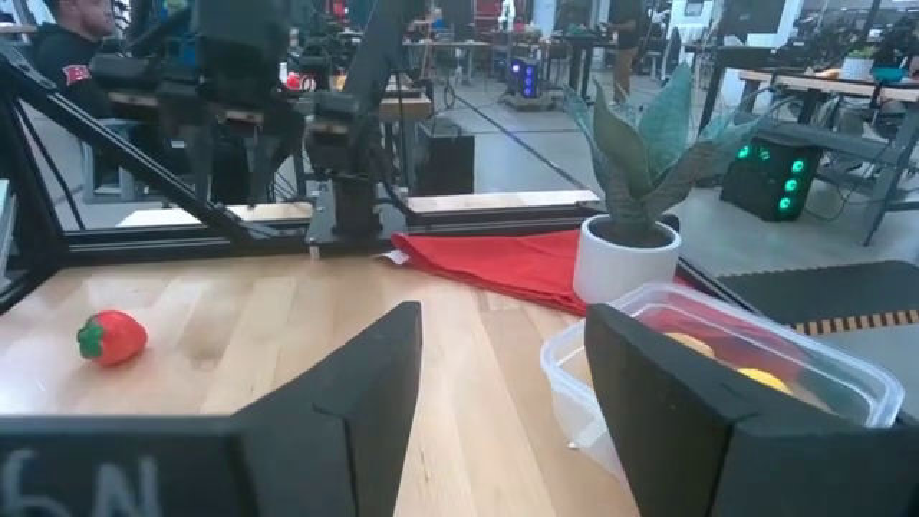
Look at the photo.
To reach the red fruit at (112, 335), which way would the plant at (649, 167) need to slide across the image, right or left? left
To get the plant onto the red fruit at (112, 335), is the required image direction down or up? down
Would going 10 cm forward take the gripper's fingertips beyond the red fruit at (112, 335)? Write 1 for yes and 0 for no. 0
